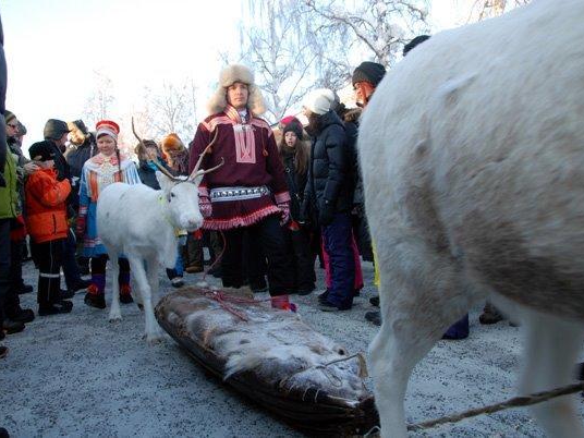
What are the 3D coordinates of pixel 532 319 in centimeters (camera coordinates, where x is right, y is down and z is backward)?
(82, 34, -168)

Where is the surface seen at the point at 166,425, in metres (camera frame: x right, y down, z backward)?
(-0.64, 1.05, -2.49)

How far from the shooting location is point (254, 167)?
4197mm

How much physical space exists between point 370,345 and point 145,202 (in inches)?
126

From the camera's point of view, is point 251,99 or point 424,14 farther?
point 424,14

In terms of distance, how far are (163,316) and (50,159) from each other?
3.09 m

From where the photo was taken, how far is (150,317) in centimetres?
412

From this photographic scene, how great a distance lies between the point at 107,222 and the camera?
194 inches

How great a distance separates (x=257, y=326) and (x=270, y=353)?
464 millimetres

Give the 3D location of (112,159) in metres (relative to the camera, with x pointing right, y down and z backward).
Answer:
(-2.08, -0.69, -5.71)

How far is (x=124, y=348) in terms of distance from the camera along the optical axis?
3.94m

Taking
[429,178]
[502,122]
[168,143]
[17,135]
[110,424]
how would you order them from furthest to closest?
1. [168,143]
2. [17,135]
3. [110,424]
4. [429,178]
5. [502,122]

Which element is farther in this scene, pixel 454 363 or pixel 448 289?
pixel 454 363

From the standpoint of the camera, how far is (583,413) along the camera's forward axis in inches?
95.7

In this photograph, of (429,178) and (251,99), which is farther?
(251,99)

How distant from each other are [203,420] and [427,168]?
1829 millimetres

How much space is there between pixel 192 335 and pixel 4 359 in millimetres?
1872

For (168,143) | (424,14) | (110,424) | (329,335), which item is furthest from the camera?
(424,14)

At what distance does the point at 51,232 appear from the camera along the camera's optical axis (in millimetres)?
5357

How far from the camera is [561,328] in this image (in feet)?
5.75

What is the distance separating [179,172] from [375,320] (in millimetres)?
4291

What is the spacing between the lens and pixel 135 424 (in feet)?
8.27

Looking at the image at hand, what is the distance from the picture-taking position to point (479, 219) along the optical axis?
4.21 feet
